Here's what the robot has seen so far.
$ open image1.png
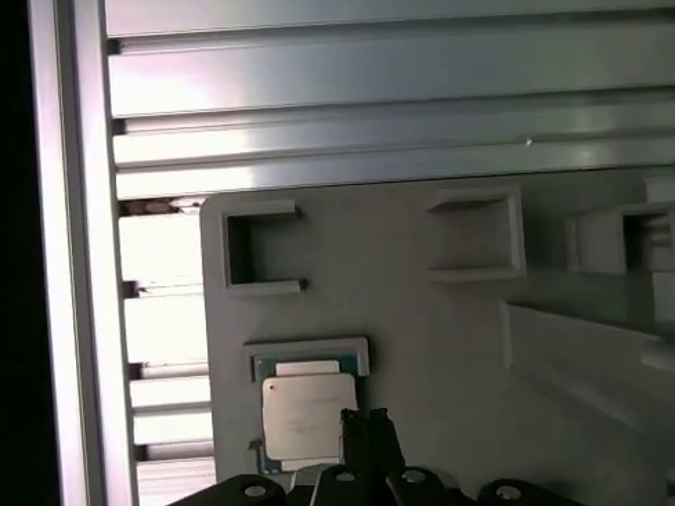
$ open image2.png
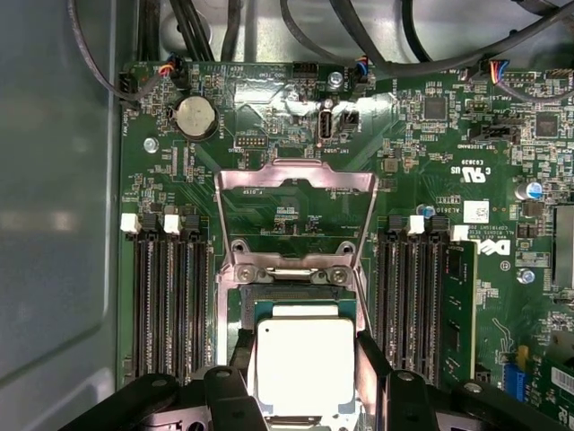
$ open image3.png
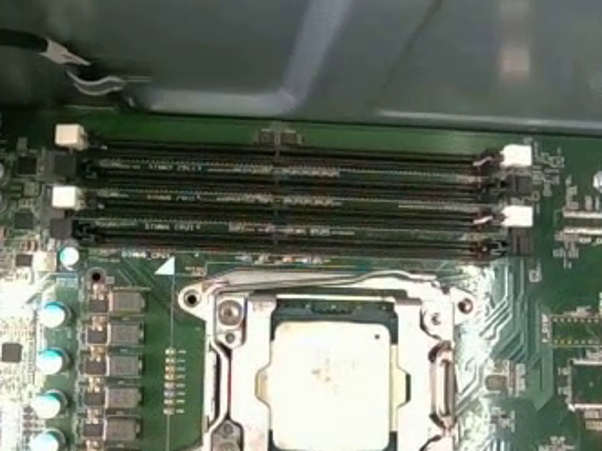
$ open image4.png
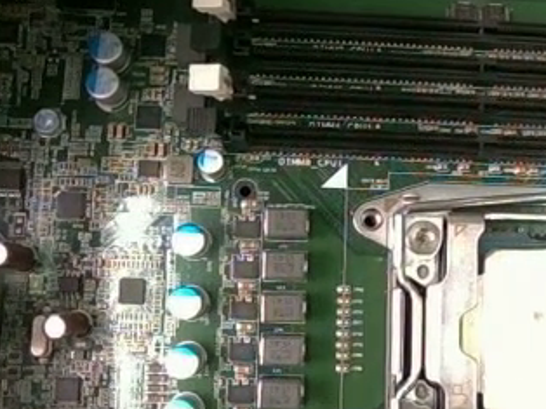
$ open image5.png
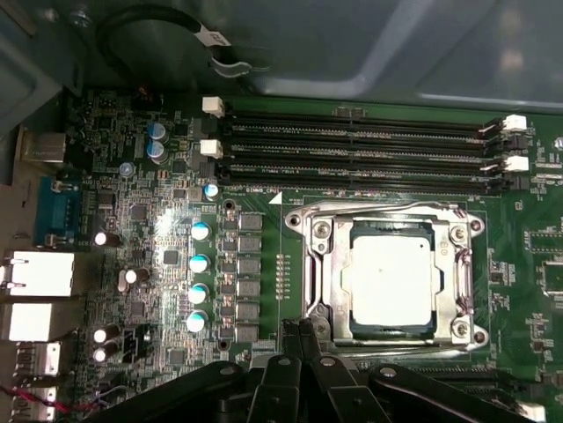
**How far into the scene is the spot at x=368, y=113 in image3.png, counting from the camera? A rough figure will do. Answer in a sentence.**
The camera sees the spot at x=368, y=113 in image3.png at a depth of 10 inches.

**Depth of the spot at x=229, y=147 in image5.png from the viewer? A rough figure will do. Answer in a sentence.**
The spot at x=229, y=147 in image5.png is at a depth of 7 inches.

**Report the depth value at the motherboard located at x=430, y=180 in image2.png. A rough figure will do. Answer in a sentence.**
The motherboard located at x=430, y=180 in image2.png is at a depth of 7 inches.

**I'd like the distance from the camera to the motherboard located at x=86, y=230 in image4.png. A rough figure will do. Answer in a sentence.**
The motherboard located at x=86, y=230 in image4.png is at a depth of 7 inches.

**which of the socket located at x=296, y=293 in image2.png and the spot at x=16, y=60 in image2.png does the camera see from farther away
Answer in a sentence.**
Out of the socket located at x=296, y=293 in image2.png and the spot at x=16, y=60 in image2.png, the one further from the camera is the socket located at x=296, y=293 in image2.png.

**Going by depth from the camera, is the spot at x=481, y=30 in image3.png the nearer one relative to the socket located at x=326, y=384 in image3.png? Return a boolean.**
True

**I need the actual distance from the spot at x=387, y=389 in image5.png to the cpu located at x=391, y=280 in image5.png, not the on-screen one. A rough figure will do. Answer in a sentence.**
The direct distance between the spot at x=387, y=389 in image5.png and the cpu located at x=391, y=280 in image5.png works out to 3 inches.

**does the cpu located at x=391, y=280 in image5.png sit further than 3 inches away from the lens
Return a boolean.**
True

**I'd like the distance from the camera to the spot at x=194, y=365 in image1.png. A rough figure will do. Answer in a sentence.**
Along the camera's viewing axis, the spot at x=194, y=365 in image1.png is 11 inches out.

